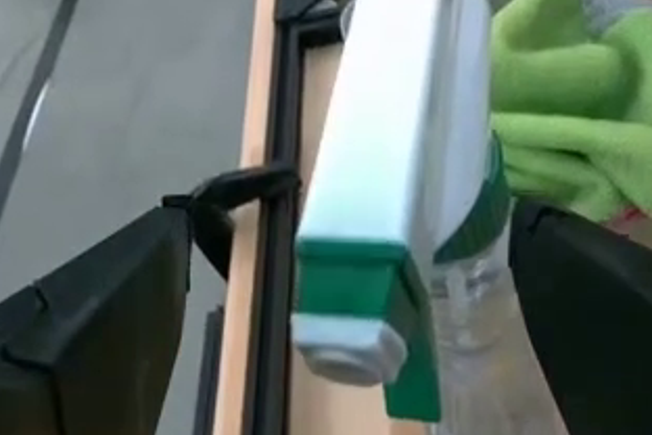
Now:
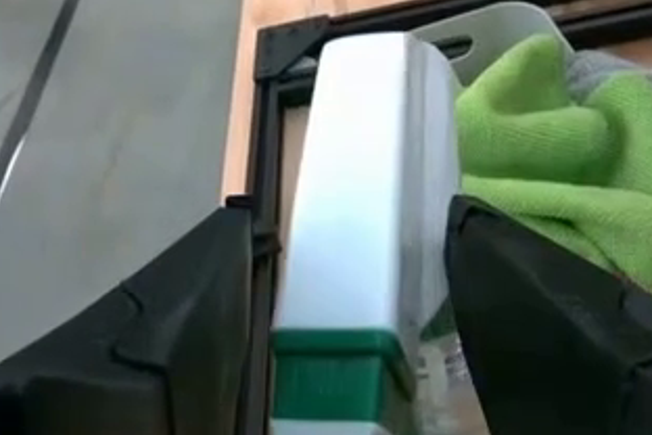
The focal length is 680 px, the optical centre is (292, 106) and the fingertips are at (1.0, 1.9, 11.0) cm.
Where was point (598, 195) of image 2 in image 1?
[610, 129]
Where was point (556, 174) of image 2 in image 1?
[569, 109]
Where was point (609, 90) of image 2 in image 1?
[624, 28]
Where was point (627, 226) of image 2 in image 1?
[637, 158]
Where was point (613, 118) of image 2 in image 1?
[628, 54]
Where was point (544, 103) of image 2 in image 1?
[560, 40]
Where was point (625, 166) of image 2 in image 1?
[638, 101]
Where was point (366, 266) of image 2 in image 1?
[385, 189]
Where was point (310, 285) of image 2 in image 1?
[333, 203]
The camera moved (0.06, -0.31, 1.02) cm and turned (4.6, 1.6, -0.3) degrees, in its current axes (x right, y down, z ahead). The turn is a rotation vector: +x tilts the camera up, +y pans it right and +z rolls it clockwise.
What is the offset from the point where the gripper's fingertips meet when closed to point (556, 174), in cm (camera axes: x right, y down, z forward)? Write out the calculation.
In image 1: (569, 109)
Lens distortion: small
With the camera's turn undone = (569, 109) rotated by (-4.6, -1.6, 0.3) degrees = (548, 165)
Parallax in y = 165 - 174 = -9 px, too small to triangulate
Depth by eye ≈ 28.0 cm
Right of the camera = (x - centre x) · depth / focal length = (556 - 292) · 28.0 / 680 = 10.9 cm
Down from the camera = (y - centre y) · depth / focal length = (174 - 106) · 28.0 / 680 = 2.8 cm
Offset = (right, down, depth) - fingertips = (10.9, 2.8, 28.0) - (1.0, 1.9, 11.0) = (9.9, 0.9, 17.0) cm
If I closed now, would that point be between the fingertips? no
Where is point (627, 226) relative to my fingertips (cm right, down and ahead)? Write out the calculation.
In image 1: (637, 158)
Lens distortion: small, but the point shifts too little to triangulate reliably
Depth by eye ≈ 24.6 cm
Right of the camera = (x - centre x) · depth / focal length = (627 - 292) · 24.6 / 680 = 12.1 cm
Down from the camera = (y - centre y) · depth / focal length = (226 - 106) · 24.6 / 680 = 4.3 cm
Offset = (right, down, depth) - fingertips = (12.1, 4.3, 24.6) - (1.0, 1.9, 11.0) = (11.1, 2.4, 13.6) cm
If I closed now, would that point be between the fingertips? no
